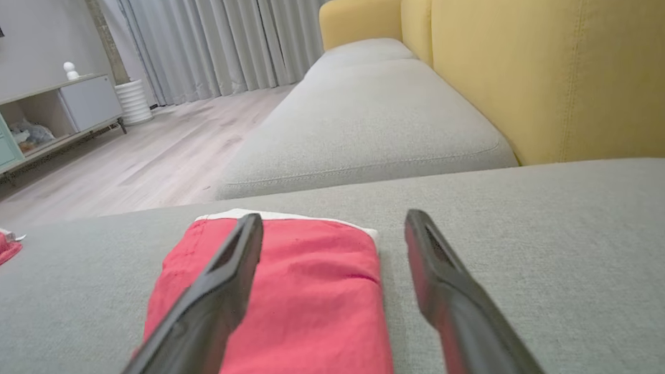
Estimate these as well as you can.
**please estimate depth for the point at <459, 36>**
101.2 centimeters from the camera.

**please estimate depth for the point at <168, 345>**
6.4 centimeters from the camera.

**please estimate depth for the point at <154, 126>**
301.2 centimeters from the camera.

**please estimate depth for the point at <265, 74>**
375.5 centimeters from the camera.

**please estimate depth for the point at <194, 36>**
365.4 centimeters from the camera.

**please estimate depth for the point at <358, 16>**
264.2 centimeters from the camera.

